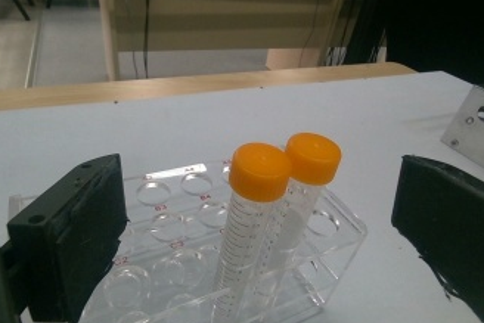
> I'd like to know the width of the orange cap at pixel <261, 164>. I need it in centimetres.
~2.0 centimetres
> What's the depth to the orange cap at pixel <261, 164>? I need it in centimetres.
~10.9 centimetres
